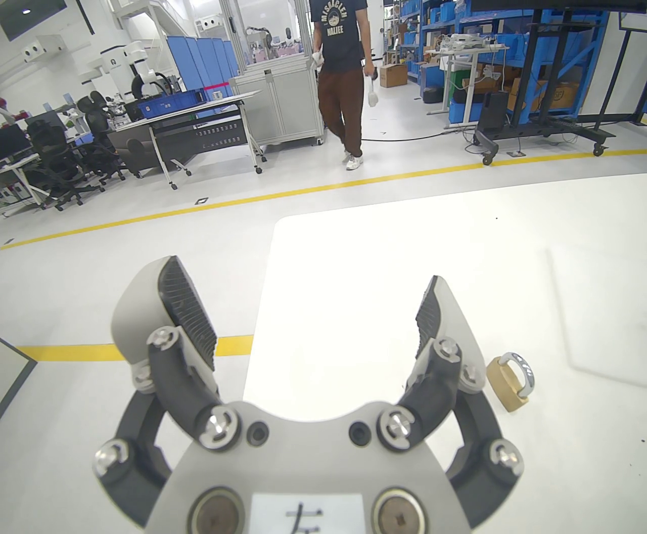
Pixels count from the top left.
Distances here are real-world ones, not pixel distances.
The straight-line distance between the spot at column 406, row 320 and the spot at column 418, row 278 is 76 millimetres.
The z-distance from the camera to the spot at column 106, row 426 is 924 millimetres.
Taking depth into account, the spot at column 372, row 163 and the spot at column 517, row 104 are 1260 millimetres apart.
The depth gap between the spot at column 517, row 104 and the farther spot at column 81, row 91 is 1262 millimetres.
